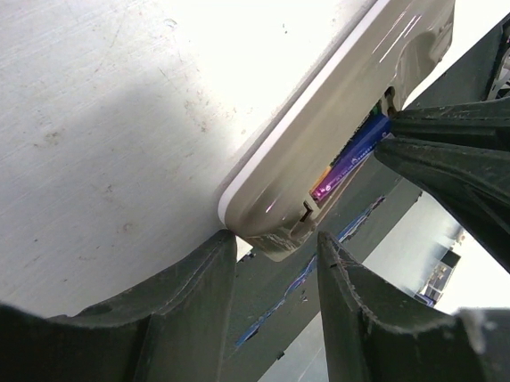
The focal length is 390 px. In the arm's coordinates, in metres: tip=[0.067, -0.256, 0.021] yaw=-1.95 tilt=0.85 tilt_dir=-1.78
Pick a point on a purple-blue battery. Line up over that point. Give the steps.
Purple-blue battery: at (373, 131)
Spot straight below the gripper: (275, 237)
Gap right in the picture ~ 0.045 m
Gap up in the picture ~ 0.031 m
Picture right, in the arm's axes = (cos(yaw), sin(yaw)) = (cos(-1.95), sin(-1.95)) = (-0.370, -0.929)
Picture up, in the arm's axes = (-sin(yaw), cos(yaw)) = (0.929, -0.370)
Move = gap right * picture right + gap up * picture up = 0.045 * (-0.370, -0.929) + 0.031 * (0.929, -0.370) = (0.012, -0.053) m
Target = tip + move = (0.067, -0.256) + (0.012, -0.053) = (0.079, -0.309) m
Distance to move = sqrt(0.012**2 + (-0.053)**2) = 0.054 m
Lined up already (within 0.02 m)? 0.054 >= 0.02, so no
